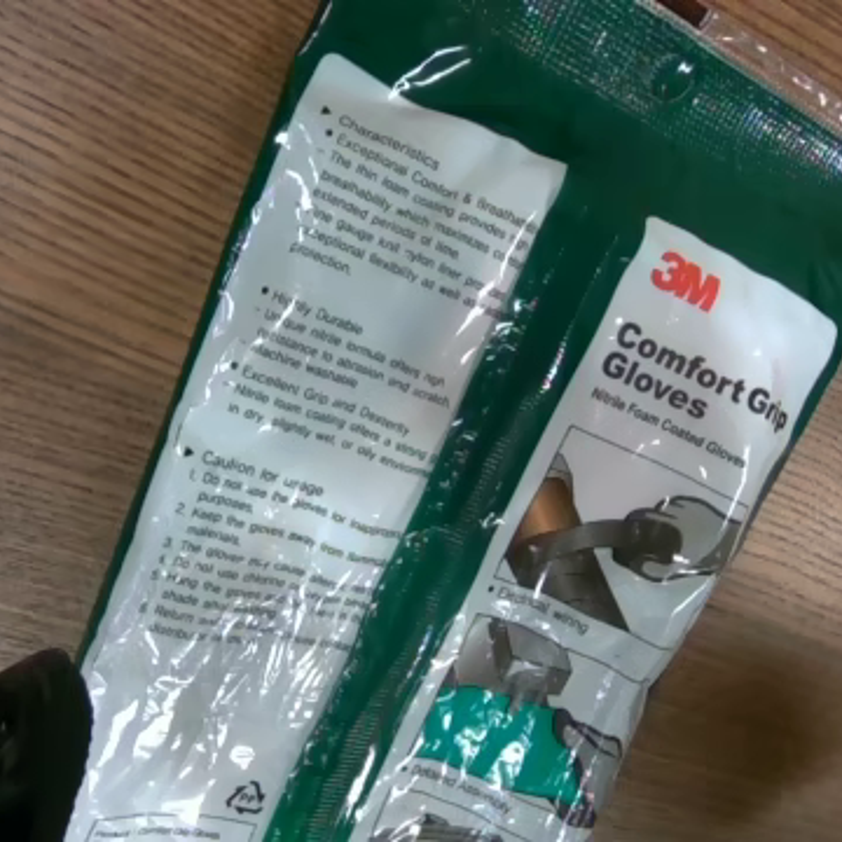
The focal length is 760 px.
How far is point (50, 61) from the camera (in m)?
0.137
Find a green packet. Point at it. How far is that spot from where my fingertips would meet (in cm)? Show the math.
Where the fingertips would meet: pixel (475, 691), depth ≈ 9.5 cm
Green packet: pixel (571, 202), depth ≈ 15.2 cm
Forward = object depth − fingertip depth = 15.2 − 9.5 = 5.7 cm
Right of the fingertips ≈ 1.9 cm
Down from the fingertips ≈ -7.8 cm
Total distance = √(forward² + right² + down²) = √(5.7² + 1.9² + (-7.8)²) = 9.8 cm
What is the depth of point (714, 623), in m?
0.201
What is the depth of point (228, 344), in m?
0.141
